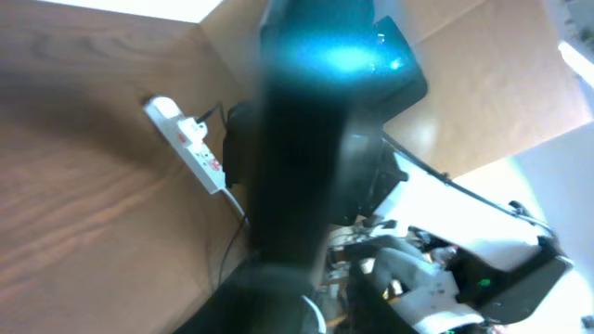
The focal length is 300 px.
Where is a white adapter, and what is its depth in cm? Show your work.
Pixel: (184, 134)
Endpoints: (178, 152), (206, 130)
Span in the image = sqrt((206 - 178)^2 + (152 - 130)^2) = 36 px
Real span: about 6.8 cm
Depth = focal length * real span / span in the image = 300 * 6.8 / 36 = 56.7 cm
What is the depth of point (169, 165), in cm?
54.0
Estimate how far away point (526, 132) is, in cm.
80.2
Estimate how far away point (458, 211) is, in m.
0.296
